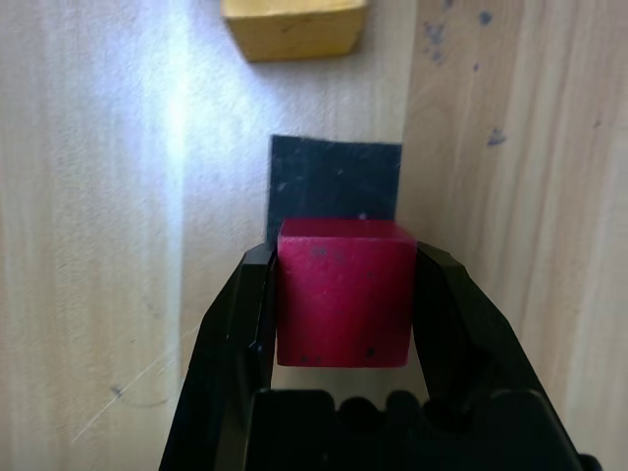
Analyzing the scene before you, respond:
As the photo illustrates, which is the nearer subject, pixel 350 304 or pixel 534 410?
pixel 534 410

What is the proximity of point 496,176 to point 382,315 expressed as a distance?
74mm

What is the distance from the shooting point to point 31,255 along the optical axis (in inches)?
5.87

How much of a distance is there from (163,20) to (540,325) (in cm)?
18.4

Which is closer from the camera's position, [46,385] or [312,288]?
[312,288]

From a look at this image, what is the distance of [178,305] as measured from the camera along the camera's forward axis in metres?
0.15

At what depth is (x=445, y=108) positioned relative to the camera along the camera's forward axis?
0.14 metres

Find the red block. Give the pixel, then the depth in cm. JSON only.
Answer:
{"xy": [343, 295], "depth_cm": 11.2}

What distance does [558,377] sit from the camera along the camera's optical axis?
158 millimetres

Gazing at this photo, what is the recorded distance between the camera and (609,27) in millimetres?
138

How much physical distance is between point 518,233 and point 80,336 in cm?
17.7

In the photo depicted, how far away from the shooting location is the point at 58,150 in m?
0.14

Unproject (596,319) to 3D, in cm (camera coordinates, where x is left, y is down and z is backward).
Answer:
(-11.5, 3.4, -15.5)

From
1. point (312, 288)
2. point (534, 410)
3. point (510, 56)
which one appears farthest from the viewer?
point (510, 56)

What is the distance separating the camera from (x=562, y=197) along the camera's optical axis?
0.483 ft

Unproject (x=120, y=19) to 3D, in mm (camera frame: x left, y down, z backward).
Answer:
(67, -76, -137)

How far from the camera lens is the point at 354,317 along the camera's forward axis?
11.3cm

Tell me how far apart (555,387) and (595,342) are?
2.4 cm
